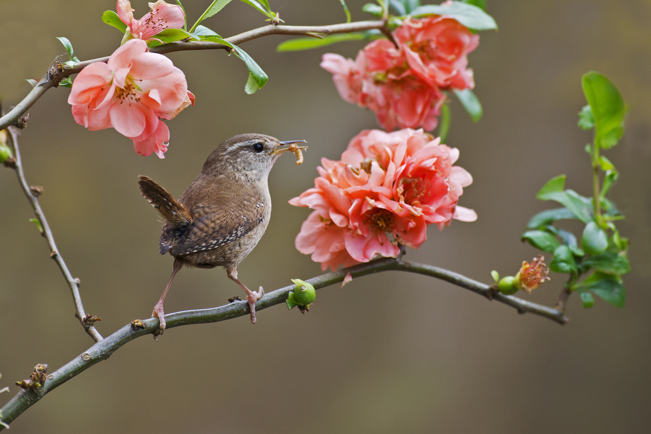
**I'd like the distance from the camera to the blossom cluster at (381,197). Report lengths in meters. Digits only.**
0.273

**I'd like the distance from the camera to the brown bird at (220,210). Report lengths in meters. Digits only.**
0.272

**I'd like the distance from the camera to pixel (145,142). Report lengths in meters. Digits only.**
0.234

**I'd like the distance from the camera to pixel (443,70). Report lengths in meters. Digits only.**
0.334

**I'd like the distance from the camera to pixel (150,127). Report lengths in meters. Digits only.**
0.231

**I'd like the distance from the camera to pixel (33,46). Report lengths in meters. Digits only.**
0.266

